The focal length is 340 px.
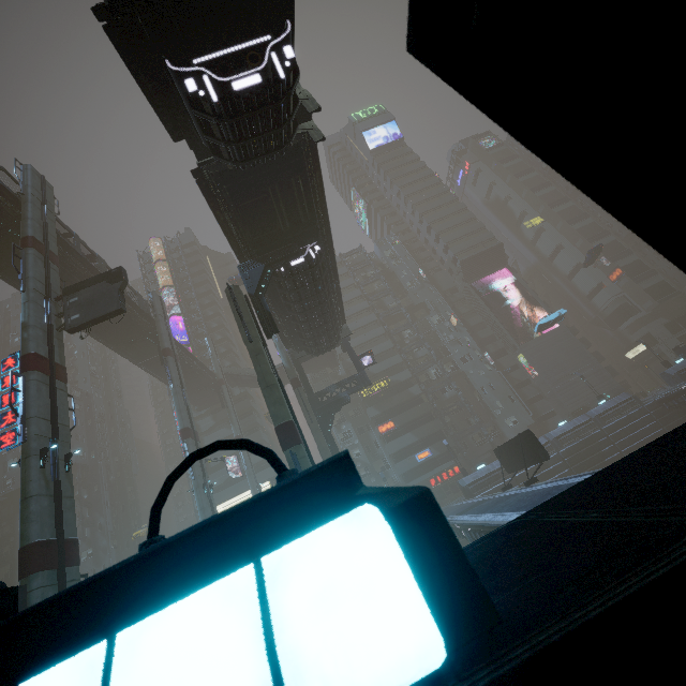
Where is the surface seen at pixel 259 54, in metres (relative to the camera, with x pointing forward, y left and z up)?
(10.23, 2.48, 8.62)

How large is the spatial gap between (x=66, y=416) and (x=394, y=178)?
73.5 m

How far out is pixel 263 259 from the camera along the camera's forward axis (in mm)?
19266

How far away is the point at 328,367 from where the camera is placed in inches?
2264

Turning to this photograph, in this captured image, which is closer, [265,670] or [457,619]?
[265,670]

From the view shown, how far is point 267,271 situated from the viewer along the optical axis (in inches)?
750

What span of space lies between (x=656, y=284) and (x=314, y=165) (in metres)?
79.2

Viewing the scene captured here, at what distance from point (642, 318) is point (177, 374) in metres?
83.7

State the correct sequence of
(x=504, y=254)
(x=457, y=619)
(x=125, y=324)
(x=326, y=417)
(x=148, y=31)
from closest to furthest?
(x=457, y=619)
(x=148, y=31)
(x=326, y=417)
(x=125, y=324)
(x=504, y=254)

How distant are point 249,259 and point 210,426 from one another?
43.5 metres

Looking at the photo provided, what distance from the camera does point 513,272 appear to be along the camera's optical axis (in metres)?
63.7

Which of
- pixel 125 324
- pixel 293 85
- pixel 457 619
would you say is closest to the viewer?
pixel 457 619

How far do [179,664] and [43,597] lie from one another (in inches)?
711

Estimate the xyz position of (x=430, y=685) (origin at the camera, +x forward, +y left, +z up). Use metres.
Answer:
(0.56, -0.14, -0.55)

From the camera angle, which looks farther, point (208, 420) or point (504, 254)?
point (504, 254)

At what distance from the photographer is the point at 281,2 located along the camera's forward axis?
969cm

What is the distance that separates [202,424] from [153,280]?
34.9 m

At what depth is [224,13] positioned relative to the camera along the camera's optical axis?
9.28 meters

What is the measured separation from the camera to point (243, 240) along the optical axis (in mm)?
18438

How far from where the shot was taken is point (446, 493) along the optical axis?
49594 millimetres

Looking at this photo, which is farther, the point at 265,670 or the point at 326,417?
the point at 326,417

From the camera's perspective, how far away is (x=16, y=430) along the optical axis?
623 inches

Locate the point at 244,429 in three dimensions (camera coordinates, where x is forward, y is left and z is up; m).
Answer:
(55.88, 15.98, -14.06)
